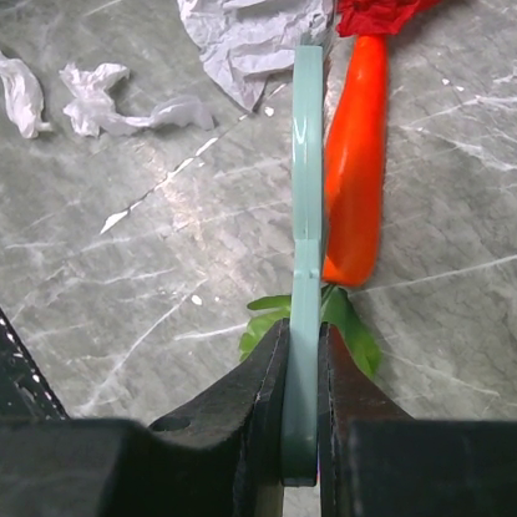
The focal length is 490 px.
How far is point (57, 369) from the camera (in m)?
0.365
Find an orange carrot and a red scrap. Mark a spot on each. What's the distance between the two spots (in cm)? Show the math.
Orange carrot: at (356, 138), depth ≈ 30.5 cm
Red scrap: at (376, 5), depth ≈ 31.6 cm
Offset across the image ≈ 9.2 cm
Depth offset = 31.6 − 30.5 = 1.1 cm
Total distance = √(offset across the image² + depth offset²) = √(9.2² + 1.1²) = 9.3 cm
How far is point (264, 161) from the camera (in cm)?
34.2
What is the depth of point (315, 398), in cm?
8.7
